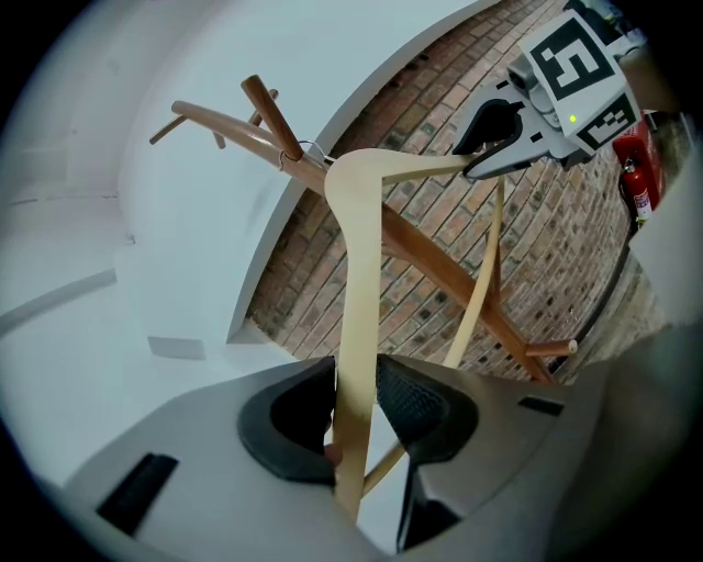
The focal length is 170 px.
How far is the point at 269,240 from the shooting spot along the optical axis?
425mm

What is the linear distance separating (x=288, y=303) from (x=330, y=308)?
0.16 metres

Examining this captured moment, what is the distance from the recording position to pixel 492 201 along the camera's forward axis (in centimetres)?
37.0

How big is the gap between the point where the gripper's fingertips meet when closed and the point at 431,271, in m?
0.11

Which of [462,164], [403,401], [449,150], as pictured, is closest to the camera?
[403,401]

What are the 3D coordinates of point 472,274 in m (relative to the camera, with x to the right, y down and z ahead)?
(0.361, -0.015, 0.442)

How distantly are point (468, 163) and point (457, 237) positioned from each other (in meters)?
0.32

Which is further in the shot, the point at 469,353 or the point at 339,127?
the point at 469,353

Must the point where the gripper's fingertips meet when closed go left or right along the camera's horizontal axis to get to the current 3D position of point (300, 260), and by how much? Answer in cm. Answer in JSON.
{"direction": "left", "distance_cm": 18.4}

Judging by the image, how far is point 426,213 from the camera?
0.42 metres

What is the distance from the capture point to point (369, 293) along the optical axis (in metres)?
0.10

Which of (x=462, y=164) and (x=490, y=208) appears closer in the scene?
(x=462, y=164)

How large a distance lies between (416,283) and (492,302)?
325mm

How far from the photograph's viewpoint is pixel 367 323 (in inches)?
3.69

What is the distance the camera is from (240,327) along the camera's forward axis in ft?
1.95

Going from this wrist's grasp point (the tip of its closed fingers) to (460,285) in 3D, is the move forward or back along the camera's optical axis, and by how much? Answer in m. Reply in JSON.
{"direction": "forward", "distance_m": 0.048}

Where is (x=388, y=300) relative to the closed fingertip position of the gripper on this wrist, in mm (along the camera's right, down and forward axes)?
(100, 11, 403)

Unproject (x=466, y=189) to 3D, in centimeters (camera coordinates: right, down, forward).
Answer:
(31.4, -25.4, 37.8)

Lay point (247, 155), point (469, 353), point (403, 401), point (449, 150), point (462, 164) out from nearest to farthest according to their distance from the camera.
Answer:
point (403, 401)
point (462, 164)
point (247, 155)
point (449, 150)
point (469, 353)

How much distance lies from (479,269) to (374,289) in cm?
50.0

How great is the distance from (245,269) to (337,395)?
0.45 m

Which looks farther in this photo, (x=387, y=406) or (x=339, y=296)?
(x=339, y=296)

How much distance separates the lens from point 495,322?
0.524ft

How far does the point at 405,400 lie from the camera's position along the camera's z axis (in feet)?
0.21

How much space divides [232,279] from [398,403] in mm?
530

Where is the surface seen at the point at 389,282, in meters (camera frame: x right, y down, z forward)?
(0.107, 0.009, 0.496)

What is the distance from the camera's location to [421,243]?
15.5cm
